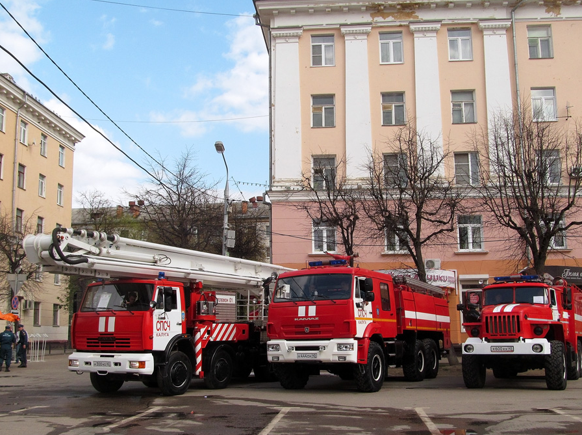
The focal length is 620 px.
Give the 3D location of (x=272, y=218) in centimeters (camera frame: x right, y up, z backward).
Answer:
(-85, -6, -2864)

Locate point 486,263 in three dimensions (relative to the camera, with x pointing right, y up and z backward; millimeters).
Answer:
(8826, -2079, -28039)

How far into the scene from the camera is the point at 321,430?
9128 millimetres

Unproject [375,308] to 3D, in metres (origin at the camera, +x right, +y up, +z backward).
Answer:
(2.00, -2.16, -14.81)

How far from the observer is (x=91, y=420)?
1030 cm

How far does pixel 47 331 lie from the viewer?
145 feet

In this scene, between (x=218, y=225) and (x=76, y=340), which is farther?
(x=218, y=225)

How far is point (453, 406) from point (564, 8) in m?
24.4

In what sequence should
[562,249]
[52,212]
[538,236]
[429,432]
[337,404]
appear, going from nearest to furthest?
[429,432]
[337,404]
[538,236]
[562,249]
[52,212]

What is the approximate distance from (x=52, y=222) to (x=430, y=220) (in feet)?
108

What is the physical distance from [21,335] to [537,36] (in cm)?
2652

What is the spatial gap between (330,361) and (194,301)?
3529mm

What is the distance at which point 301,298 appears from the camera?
14.5 metres

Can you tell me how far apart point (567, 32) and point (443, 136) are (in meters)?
7.87

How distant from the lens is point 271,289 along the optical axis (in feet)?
52.6

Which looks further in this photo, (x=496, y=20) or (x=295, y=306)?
(x=496, y=20)

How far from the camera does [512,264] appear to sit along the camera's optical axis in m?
27.8

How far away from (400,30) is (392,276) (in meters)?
17.2

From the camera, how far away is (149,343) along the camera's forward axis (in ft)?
42.1

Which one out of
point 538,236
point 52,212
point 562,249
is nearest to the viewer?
point 538,236

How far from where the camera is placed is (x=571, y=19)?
29.6 meters

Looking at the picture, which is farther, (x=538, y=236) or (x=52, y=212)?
(x=52, y=212)

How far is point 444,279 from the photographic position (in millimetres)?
23195
